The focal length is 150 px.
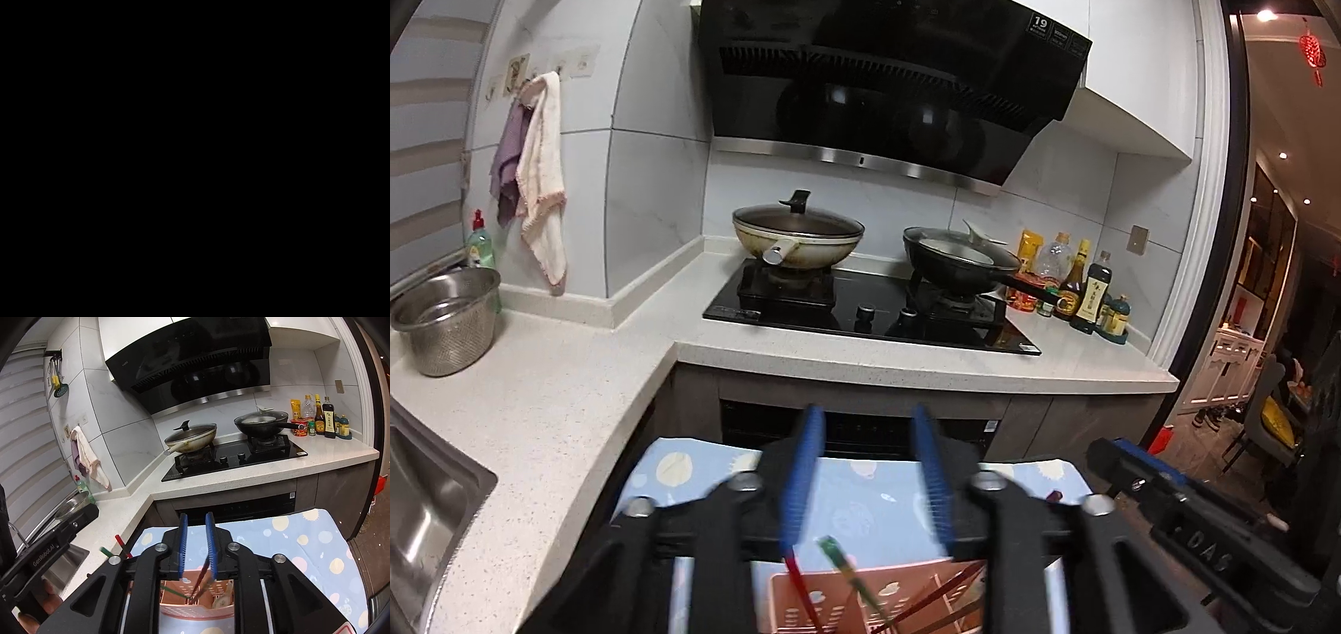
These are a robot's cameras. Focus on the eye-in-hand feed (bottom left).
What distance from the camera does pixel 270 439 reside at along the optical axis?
0.748 m

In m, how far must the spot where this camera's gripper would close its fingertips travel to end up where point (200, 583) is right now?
0.173

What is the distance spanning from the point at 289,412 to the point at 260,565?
1179 mm

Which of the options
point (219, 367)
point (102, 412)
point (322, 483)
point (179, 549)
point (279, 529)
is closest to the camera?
point (179, 549)

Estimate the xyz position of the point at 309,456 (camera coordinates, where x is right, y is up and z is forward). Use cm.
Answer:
(53.0, 11.7, 55.7)

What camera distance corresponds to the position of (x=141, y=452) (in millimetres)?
906

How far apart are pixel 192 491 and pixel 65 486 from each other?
857 millimetres

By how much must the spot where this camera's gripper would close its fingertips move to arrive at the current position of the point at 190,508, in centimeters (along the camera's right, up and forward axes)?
(-2.3, -9.3, 57.7)

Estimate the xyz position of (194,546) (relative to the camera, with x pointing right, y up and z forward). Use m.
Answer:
(-0.005, -0.193, 0.419)

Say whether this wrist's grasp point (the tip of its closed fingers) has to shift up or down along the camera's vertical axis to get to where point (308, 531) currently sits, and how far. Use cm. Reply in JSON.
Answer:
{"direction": "down", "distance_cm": 10.3}

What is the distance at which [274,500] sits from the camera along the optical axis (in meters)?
0.611

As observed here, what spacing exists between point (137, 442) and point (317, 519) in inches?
38.63

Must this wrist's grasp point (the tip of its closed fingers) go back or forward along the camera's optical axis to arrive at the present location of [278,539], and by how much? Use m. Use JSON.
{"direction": "forward", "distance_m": 0.214}

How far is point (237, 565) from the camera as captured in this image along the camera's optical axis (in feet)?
0.211

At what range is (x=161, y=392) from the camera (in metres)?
0.860

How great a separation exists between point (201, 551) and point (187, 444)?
0.530 m

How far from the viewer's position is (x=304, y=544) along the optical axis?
0.291 metres

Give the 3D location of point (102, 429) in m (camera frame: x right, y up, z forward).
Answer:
(-0.456, 0.254, 0.608)

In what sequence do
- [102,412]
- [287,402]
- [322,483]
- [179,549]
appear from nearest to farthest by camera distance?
1. [179,549]
2. [322,483]
3. [102,412]
4. [287,402]

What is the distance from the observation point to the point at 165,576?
0.064 metres

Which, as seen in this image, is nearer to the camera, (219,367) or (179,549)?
(179,549)

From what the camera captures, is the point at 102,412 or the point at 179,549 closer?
the point at 179,549

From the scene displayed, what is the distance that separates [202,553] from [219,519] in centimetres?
33.5

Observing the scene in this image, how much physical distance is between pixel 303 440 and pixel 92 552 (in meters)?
1.189

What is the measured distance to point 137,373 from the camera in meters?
0.640

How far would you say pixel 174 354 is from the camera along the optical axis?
56.1cm

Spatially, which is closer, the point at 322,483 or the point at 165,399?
the point at 322,483
